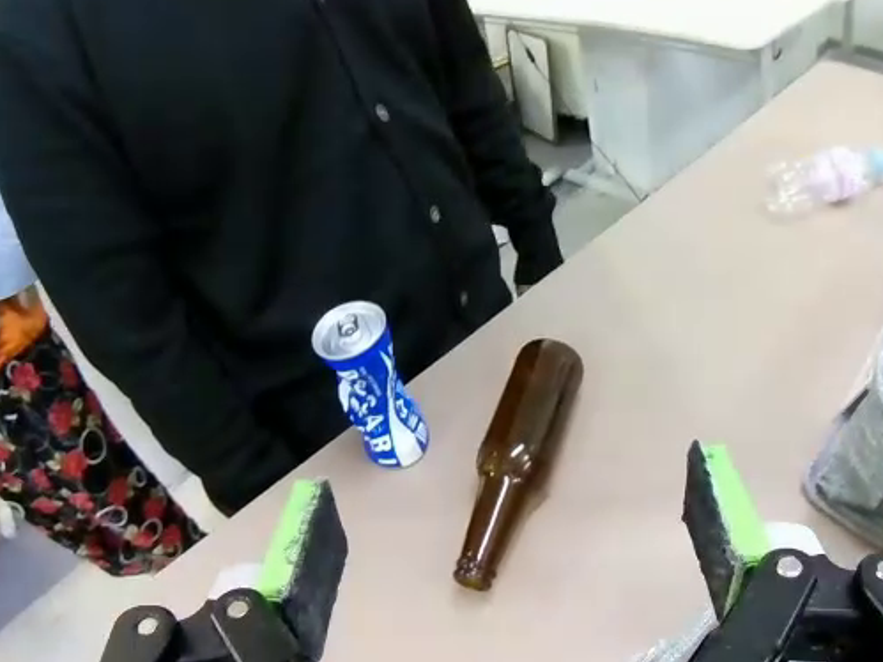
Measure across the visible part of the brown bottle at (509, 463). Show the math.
Real size ≈ 4.9 cm
Edge pixels: (480, 451), (546, 478)
Size in pixels = √((546 − 480)² + (478 − 451)²) = 71 px
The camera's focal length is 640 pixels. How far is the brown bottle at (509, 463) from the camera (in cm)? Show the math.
Distance from the camera = focal length × real size / size in pixels = 640 × 4.9 / 71 = 44.2 cm
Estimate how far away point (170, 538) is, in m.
1.075
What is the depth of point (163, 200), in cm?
41.6
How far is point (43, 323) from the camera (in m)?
0.826
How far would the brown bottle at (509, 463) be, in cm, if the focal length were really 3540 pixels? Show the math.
Distance from the camera = focal length × real size / size in pixels = 3540 × 4.9 / 71 = 244.3 cm
